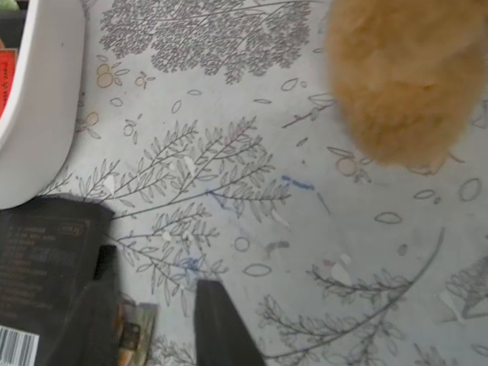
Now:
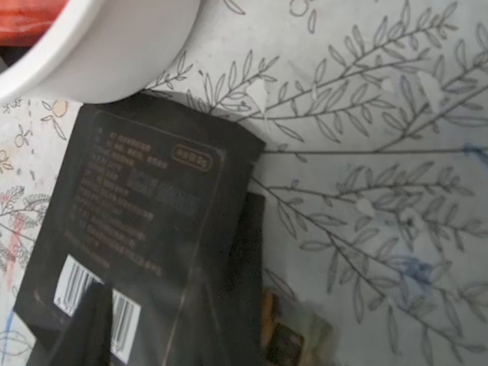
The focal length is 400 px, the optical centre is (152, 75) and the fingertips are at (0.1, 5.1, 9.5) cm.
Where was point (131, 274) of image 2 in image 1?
[32, 315]
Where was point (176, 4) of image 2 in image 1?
[58, 134]
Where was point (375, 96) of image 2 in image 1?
[167, 173]
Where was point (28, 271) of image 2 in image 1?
out of view
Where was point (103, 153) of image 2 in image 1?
[13, 243]
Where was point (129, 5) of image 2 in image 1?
[25, 133]
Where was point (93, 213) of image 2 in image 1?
[5, 286]
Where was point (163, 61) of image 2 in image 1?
[52, 173]
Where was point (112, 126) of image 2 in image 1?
[19, 223]
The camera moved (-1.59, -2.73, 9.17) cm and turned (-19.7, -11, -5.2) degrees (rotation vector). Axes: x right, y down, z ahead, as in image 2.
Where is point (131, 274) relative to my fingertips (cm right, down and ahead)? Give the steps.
Match in image 1: (32, 315)
Lens distortion: small
With the camera's turn undone = (32, 315) rotated by (19.7, 11, 5.2) degrees = (110, 143)
Parallax in y = 143 − 274 = -131 px
Pixels from centre = 143 − 75 = 68 px
Depth = (focal length × move down − pixels from centre × move ahead) ÷ parallax = (400 × (-2.73) − 68 × 9.17) ÷ (-131) = (-1092 − 623.56) ÷ (-131) = -1715.56 ÷ (-131) = 13.1 cm
Right of the camera ≈ -0.7 cm
Down from the camera ≈ 6.1 cm
Offset = (right, down, depth) − fingertips = (-0.7, 6.1, 13.1) − (0.1, 5.1, 9.5) = (-0.8, 1.0, 3.6) cm
Between the fingers? no
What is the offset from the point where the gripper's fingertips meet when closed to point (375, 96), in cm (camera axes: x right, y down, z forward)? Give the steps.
Match in image 1: (167, 173)
Lens distortion: small
With the camera's turn undone = (167, 173) rotated by (19.7, 11, 5.2) degrees = (242, 38)
Parallax in x = 242 − 375 = -133 px
Pixels from centre = 242 − 152 = 90 px
Depth = (focal length × move right − pixels from centre × move ahead) ÷ parallax = (400 × (-1.59) − 90 × 9.17) ÷ (-133) = (-636 − 825.3) ÷ (-133) = -1461.3 ÷ (-133) = 11.0 cm
Right of the camera = (x − centre x) × depth ÷ focal length = (375 − 152) × 11.0 ÷ 400 = 6.1 cm
Down from the camera = (y − centre y) × depth ÷ focal length = (96 − 75) × 11.0 ÷ 400 = 0.6 cm
Offset = (right, down, depth) − fingertips = (6.1, 0.6, 11.0) − (0.1, 5.1, 9.5) = (6.0, -4.5, 1.5) cm
Between the fingers? no
